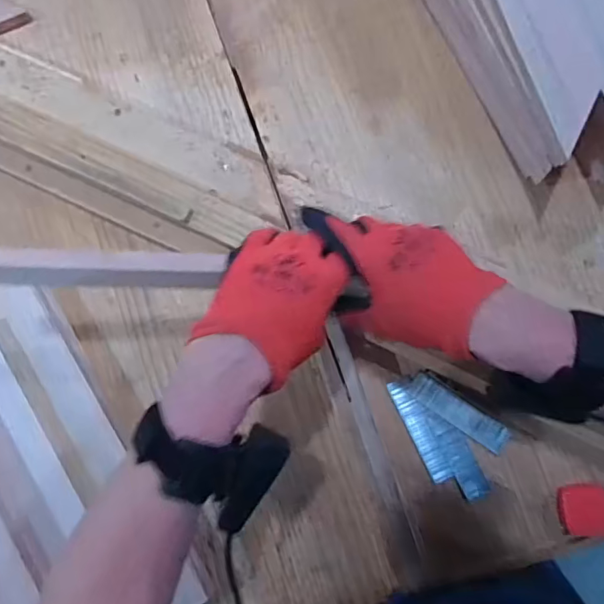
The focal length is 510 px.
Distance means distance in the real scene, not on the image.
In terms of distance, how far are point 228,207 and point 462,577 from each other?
1.506 feet

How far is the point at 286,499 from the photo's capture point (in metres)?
0.559

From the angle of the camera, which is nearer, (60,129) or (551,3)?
(551,3)

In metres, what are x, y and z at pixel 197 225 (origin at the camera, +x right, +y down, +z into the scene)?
(-0.114, -0.083, 0.557)

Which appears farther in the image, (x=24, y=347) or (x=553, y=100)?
(x=24, y=347)

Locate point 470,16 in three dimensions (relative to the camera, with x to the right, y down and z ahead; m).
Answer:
(0.167, -0.283, 0.503)

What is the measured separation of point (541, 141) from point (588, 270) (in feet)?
0.507

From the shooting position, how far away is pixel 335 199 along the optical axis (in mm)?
583

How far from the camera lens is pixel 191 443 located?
30.9 cm

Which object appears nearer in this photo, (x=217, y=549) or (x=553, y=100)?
(x=553, y=100)

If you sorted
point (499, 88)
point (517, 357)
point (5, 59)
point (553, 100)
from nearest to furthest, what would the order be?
1. point (517, 357)
2. point (553, 100)
3. point (499, 88)
4. point (5, 59)

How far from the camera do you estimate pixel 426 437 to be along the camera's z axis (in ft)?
1.800

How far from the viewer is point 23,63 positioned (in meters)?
0.633

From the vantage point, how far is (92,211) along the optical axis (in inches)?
23.74

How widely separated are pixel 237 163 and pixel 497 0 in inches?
11.81

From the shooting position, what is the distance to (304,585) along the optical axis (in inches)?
21.65

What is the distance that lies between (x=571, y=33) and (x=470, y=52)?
109 mm

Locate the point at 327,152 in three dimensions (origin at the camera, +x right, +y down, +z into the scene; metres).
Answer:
(0.029, -0.173, 0.590)

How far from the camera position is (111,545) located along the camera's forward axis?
295 mm

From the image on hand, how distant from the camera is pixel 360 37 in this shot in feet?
1.963

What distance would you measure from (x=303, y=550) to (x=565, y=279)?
409mm

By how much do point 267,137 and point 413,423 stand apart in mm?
367

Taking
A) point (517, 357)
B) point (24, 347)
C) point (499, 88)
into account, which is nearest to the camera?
point (517, 357)
